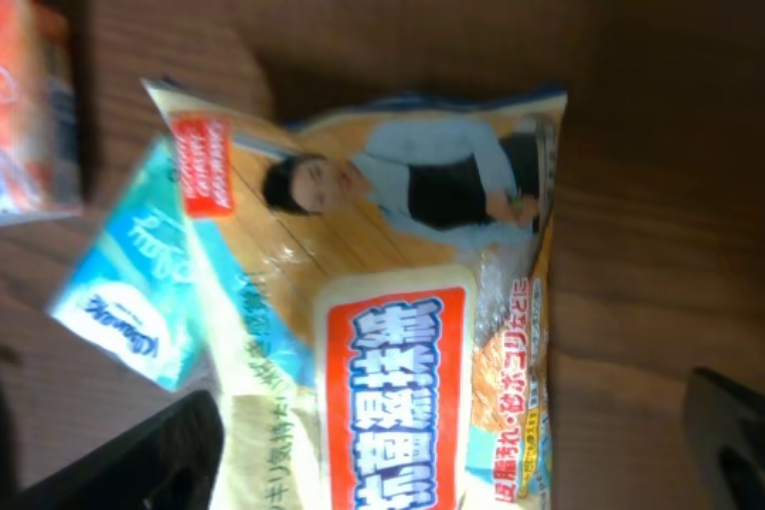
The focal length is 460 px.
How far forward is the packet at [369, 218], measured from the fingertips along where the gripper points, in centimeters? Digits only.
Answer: 4.7
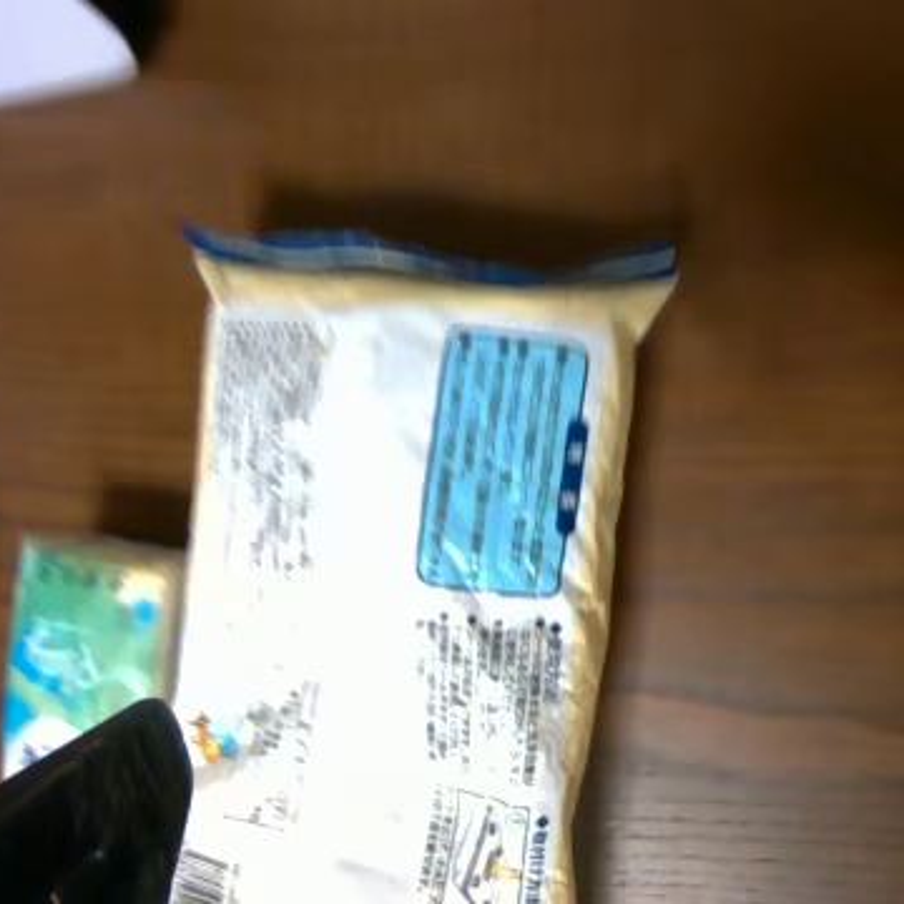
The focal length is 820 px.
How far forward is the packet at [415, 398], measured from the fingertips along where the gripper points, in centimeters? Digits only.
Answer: 11.0
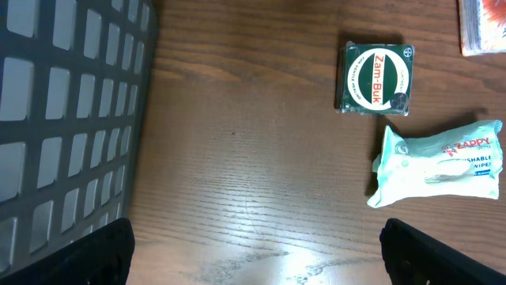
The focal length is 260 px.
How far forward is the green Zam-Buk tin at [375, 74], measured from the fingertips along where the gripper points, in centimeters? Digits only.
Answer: 16.6
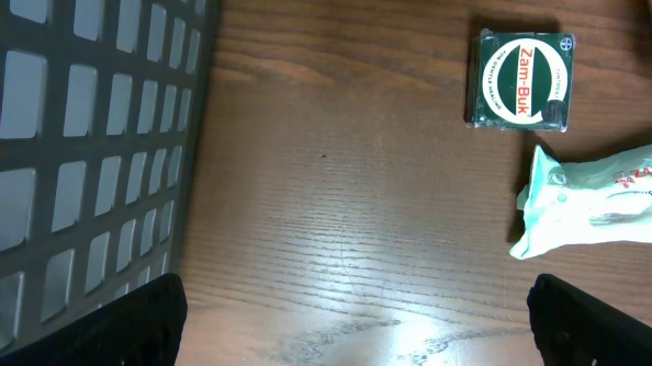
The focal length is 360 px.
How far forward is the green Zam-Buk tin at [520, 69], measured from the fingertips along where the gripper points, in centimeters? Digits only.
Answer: 16.7
